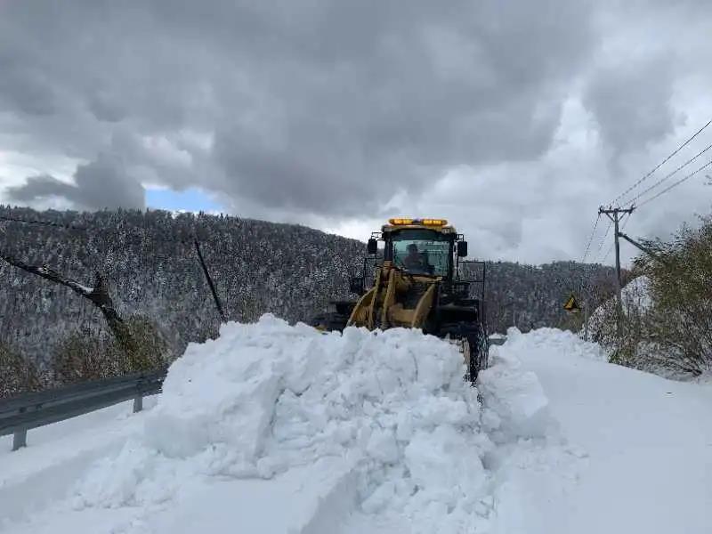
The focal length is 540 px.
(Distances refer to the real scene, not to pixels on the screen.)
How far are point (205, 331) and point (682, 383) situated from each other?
14.1 metres

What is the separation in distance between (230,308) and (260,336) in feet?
45.8

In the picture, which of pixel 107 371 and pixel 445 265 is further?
pixel 107 371

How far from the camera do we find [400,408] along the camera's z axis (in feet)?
20.5

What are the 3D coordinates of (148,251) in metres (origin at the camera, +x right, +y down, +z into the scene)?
(-23.01, -1.72, 60.19)

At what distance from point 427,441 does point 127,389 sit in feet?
16.2

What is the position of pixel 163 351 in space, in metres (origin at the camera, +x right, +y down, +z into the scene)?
(-5.96, 2.63, 16.81)

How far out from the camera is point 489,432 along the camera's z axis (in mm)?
7160

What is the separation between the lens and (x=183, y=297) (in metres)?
33.3

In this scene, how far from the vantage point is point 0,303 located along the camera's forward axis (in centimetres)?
6956

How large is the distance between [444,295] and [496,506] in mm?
7046

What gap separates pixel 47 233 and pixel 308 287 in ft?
132

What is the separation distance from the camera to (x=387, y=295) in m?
9.55

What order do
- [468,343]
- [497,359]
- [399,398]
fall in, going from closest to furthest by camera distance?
1. [399,398]
2. [468,343]
3. [497,359]

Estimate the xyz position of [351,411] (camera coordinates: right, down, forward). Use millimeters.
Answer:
(-54, 1604, 6027)

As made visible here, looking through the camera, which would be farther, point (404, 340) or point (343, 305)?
point (343, 305)

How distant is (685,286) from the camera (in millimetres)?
14406

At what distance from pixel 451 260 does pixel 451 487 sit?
24.8 feet

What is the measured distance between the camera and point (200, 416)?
5.41m

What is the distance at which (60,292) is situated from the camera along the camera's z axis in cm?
6806

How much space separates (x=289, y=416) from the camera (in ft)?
18.9

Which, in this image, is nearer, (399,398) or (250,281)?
(399,398)

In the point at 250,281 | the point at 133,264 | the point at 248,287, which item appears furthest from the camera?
the point at 133,264
